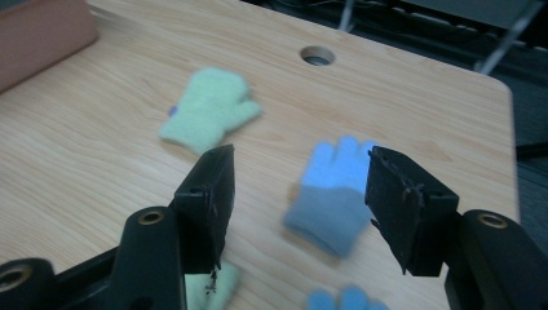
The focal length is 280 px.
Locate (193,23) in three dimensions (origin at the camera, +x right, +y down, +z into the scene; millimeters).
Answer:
(-119, -198, 418)

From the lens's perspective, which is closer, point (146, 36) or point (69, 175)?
point (69, 175)

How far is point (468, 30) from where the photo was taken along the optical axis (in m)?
1.658

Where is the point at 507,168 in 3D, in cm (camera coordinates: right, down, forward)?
(23.7, 1.3, 28.2)

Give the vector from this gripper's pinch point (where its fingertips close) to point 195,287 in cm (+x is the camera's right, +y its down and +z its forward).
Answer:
(-5.8, 7.6, 6.6)

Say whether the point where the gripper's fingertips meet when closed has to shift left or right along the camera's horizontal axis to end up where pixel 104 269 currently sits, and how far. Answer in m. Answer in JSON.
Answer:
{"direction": "left", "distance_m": 0.049}

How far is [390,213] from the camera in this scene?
0.082 m

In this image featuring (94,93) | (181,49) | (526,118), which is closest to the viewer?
(94,93)

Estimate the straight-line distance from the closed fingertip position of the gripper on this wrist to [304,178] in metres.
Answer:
0.141

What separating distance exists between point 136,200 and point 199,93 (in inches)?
4.92

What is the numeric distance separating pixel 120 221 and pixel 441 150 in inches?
12.25

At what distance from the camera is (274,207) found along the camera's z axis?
239 millimetres

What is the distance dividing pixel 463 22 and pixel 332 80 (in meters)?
1.602

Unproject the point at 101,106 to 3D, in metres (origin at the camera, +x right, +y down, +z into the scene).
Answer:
(-0.185, -0.053, 0.300)

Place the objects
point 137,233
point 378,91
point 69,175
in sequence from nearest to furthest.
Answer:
point 137,233
point 69,175
point 378,91

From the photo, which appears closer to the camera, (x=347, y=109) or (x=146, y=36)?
(x=347, y=109)

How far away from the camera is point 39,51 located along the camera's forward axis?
1.036 ft

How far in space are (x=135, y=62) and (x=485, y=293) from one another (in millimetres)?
395

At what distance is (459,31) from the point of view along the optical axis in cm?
164.3

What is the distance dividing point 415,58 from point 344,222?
0.991 feet

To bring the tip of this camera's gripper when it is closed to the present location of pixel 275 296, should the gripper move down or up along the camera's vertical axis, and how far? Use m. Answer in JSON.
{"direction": "down", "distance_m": 0.091}

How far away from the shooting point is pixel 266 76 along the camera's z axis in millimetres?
350

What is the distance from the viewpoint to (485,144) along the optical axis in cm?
30.1

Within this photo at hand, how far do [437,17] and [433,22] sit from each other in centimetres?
15.5

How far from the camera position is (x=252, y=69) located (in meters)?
0.357

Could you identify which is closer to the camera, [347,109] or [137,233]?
[137,233]

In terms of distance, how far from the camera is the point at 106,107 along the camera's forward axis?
0.981 ft
